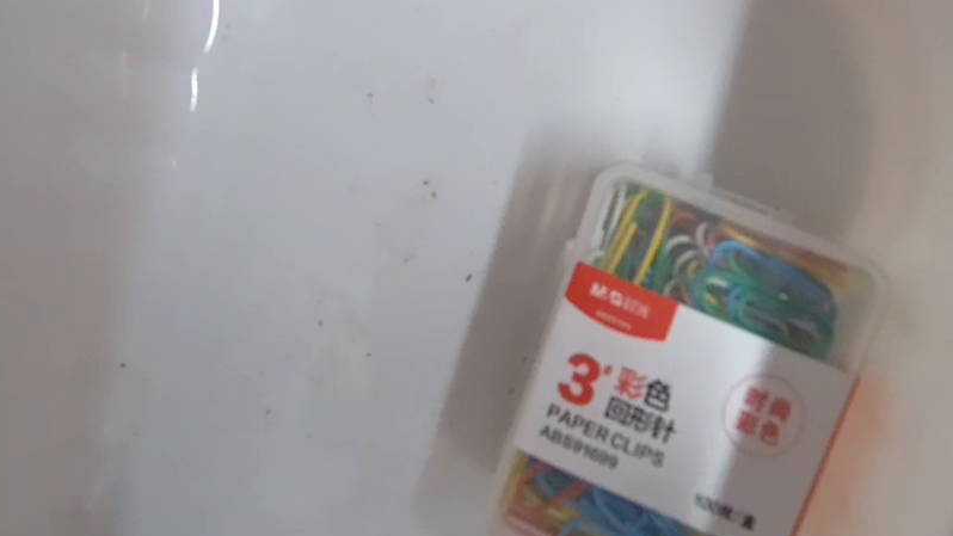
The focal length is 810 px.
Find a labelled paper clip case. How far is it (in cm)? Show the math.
Location: (711, 330)
Endpoints: (540, 352), (822, 462)
Apparent span = sqrt((822 - 540)**2 + (462 - 352)**2) = 303 px
Real span ~ 4.9 cm
Distance from the camera = focal length * real span / apparent span = 810 * 4.9 / 303 = 13.1 cm
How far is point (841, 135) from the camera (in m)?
0.146
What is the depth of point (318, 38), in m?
0.157
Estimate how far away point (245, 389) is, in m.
0.167
